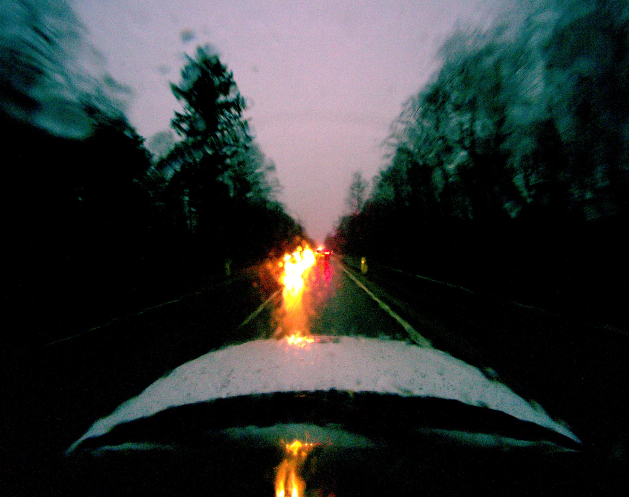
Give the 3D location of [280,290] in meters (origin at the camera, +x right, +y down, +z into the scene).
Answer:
(-1.40, 1.55, 8.48)

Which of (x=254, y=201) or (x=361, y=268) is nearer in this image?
(x=361, y=268)

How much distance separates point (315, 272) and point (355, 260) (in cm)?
1027

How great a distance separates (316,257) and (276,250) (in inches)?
1501

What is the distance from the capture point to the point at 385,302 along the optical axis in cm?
664

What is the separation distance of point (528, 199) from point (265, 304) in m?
12.8

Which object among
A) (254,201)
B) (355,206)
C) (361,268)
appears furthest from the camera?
(355,206)

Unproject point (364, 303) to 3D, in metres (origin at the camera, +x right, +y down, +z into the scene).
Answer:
(1.27, 1.55, 6.59)

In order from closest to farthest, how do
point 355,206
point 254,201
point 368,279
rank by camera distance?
point 368,279
point 254,201
point 355,206

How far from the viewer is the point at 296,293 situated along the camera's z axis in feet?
25.9

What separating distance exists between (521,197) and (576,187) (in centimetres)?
302

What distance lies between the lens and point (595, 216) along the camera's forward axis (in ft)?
26.2

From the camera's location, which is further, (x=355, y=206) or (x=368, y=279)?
(x=355, y=206)

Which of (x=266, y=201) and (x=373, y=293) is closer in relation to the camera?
(x=373, y=293)

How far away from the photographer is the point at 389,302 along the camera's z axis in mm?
6681

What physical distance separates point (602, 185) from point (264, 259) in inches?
1522

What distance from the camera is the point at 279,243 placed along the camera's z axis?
6180 centimetres

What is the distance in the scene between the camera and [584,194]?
30.0 feet

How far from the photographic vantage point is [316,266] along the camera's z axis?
25145 millimetres

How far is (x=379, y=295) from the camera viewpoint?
751 centimetres

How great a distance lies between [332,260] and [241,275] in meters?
11.3

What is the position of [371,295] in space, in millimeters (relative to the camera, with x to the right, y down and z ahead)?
(1781, 1605, 7915)

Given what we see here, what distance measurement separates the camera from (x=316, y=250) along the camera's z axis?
2525 cm
